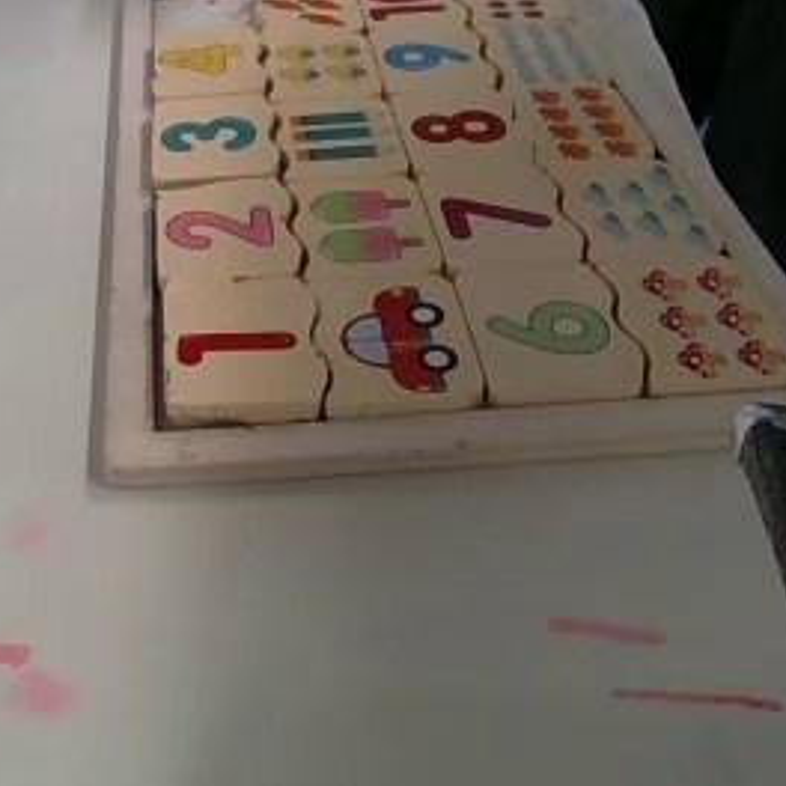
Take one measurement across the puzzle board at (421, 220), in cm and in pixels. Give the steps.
Real size ~ 12.9 cm
Edge pixels: (113, 239), (731, 202)
Size in the image = sqrt((731 - 113)**2 + (239 - 202)**2) = 619 px
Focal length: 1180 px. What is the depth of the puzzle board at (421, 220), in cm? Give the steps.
Distance = focal length * real size / size in the image = 1180 * 12.9 / 619 = 24.6 cm
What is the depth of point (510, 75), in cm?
28.8
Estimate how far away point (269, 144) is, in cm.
26.6
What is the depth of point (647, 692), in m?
0.16
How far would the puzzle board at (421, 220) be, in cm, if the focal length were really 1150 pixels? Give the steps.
Distance = focal length * real size / size in the image = 1150 * 12.9 / 619 = 24.0 cm
